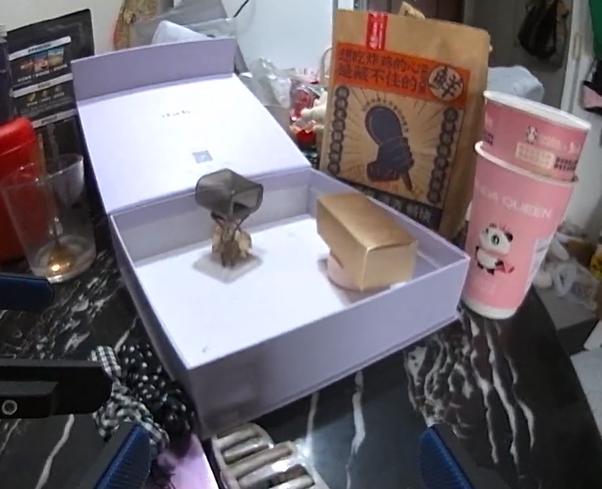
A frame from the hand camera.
Estimate the true distance between the gold carton at (363, 243) and the open lilac box at (293, 351). Report lengths in metres. Just the number. Answer: 0.103
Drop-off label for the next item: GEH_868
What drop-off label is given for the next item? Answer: The drop-off label for the next item is GEH_868.
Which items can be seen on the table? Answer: The table holds an open lilac box with a gold carton and a dark clip-like object in it, a printed brown paper bag, pink paper cups, a clear cup, and some patterned scrunchie-like fabric.
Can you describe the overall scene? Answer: A cluttered dark table with white marble-like veins holds an open box surrounded by cups, packaging and small accessories. Dark gripper parts show along the left and bottom edges, and more household clutter fills the background.
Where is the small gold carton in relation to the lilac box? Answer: The small gold carton is inside the open lilac box.
The gold carton at (363, 243) and the open lilac box at (293, 351): which is further from the camera? Answer: gold carton
Work out whether the point at (487, 358) or the point at (215, 483) is the more distant one. Answer: point at (487, 358)
